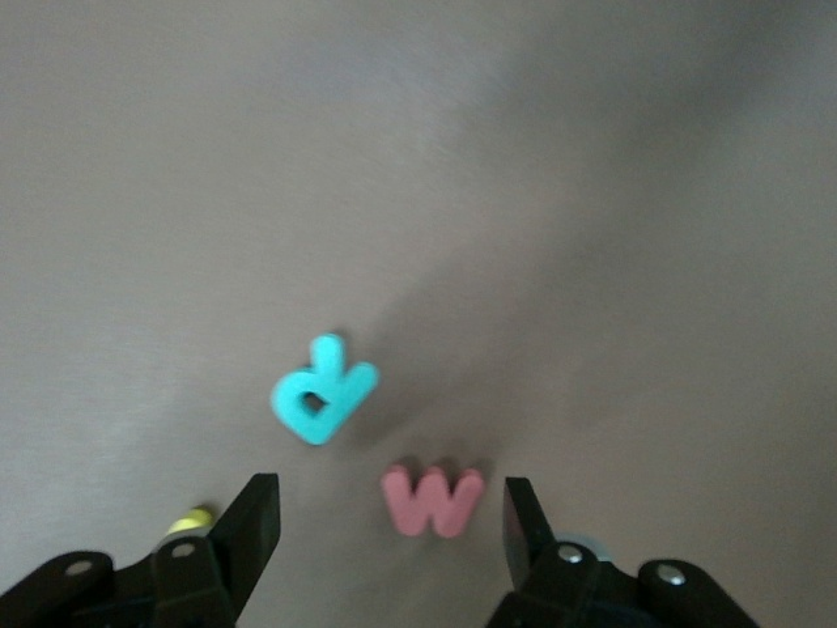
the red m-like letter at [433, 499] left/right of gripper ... Right.
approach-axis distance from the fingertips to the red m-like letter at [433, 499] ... 0.019 metres.
